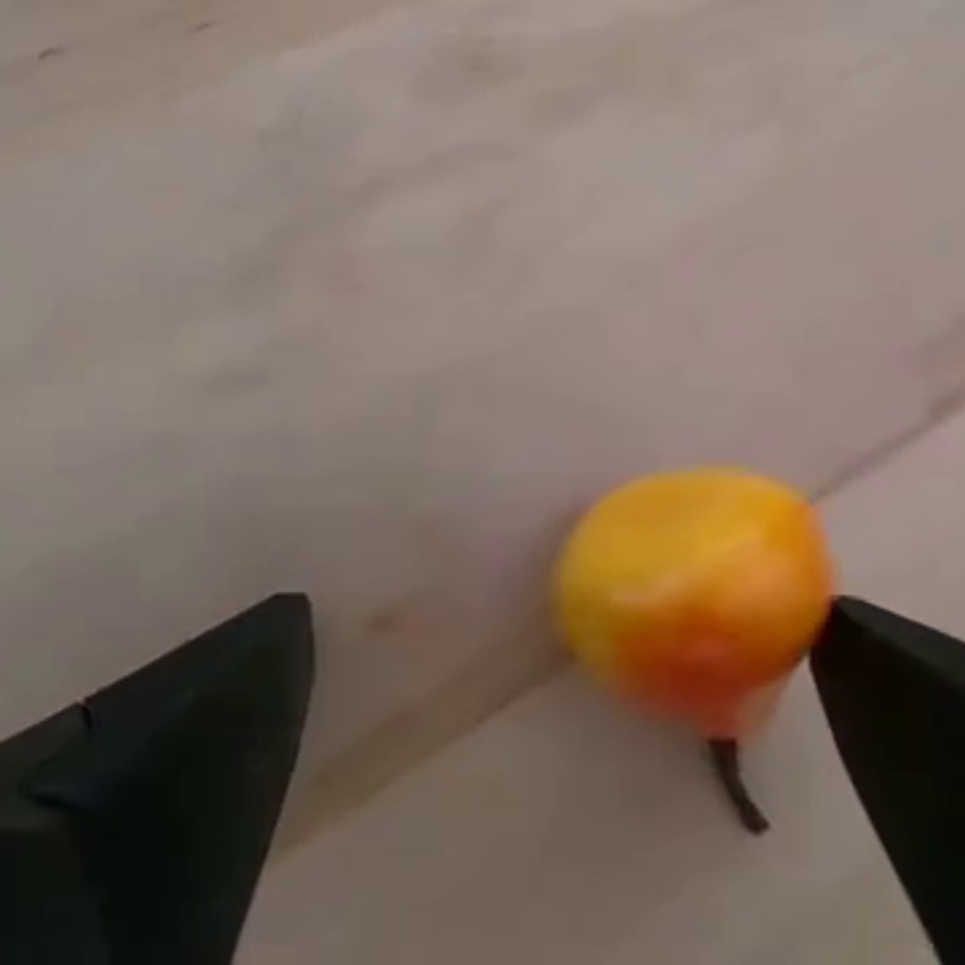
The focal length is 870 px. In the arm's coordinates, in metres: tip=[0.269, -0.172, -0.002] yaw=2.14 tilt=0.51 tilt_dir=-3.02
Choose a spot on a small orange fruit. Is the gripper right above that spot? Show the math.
Small orange fruit: pixel (695, 596)
Going straight down, the gripper lands at: (570, 643)
Gap right in the image ≈ 0.010 m
Gap up in the image ≈ 0.006 m
Image right, in the arm's axes = (cos(yaw), sin(yaw)) = (cos(2.14), sin(2.14)) = (-0.539, 0.842)
Image up, in the arm's axes = (-sin(yaw), cos(yaw)) = (-0.842, -0.539)
Move = gap right × image right + gap up × image up = 0.010 × (-0.539, 0.842) + 0.006 × (-0.842, -0.539) = (-0.010, 0.005) m
New position = tip + move = (0.269, -0.172) + (-0.010, 0.005) = (0.259, -0.167) m
Distance to move = √((-0.010)² + 0.005²) = 0.011 m
Lined up (within 0.02 m)? 0.011 < 0.02, so yes
